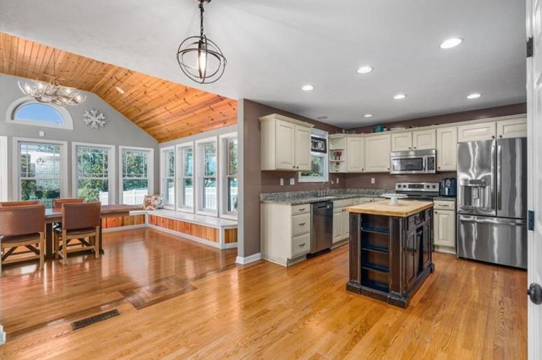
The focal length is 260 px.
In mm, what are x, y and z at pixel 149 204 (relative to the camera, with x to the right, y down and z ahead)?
(-3342, 688, 7121)

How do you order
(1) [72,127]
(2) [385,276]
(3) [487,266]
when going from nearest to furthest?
(2) [385,276] < (3) [487,266] < (1) [72,127]

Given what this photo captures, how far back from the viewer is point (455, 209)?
13.6 feet

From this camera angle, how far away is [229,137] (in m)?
5.52

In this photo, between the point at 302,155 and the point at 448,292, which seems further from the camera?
the point at 302,155

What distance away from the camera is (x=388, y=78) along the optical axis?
10.3 feet

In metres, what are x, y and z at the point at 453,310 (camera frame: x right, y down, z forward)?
(1.74, 1.24, 2.45)

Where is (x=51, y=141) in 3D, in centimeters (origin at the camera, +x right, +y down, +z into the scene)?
(-484, -85, 572)

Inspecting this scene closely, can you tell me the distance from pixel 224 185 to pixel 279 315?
3.63m

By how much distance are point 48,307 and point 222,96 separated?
3415mm

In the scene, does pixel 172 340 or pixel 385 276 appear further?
pixel 385 276

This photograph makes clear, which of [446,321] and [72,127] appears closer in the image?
[446,321]

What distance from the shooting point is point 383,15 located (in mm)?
1918

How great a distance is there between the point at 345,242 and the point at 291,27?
12.9 feet

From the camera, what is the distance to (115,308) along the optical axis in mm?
2555

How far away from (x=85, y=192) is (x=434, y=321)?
7.25 meters

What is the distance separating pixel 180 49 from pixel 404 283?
125 inches

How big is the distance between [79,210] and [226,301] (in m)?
2.97

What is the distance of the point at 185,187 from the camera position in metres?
6.90

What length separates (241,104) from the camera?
3.94m

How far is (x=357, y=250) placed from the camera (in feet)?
9.40

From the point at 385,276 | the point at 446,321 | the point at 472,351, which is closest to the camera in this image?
the point at 472,351

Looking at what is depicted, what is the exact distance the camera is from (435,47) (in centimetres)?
239
